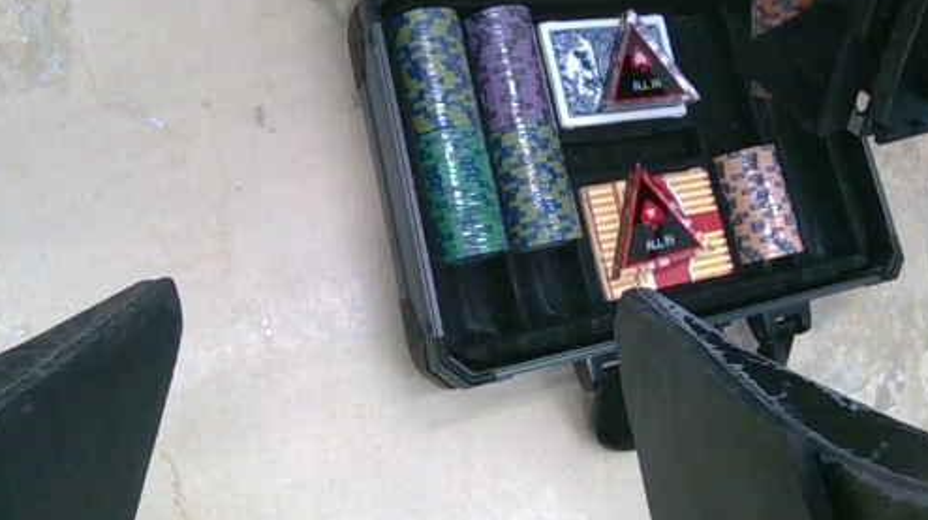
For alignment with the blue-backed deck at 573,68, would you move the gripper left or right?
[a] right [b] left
[a] right
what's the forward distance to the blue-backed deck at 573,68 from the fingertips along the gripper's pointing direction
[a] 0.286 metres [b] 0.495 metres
[a] 0.286 metres
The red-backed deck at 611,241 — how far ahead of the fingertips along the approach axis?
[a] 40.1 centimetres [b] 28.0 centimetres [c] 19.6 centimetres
[c] 19.6 centimetres
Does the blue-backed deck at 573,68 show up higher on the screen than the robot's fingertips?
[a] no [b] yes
[b] yes
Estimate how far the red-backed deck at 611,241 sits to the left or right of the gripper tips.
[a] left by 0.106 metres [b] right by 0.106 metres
[b] right by 0.106 metres
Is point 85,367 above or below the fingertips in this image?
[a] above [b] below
[b] below
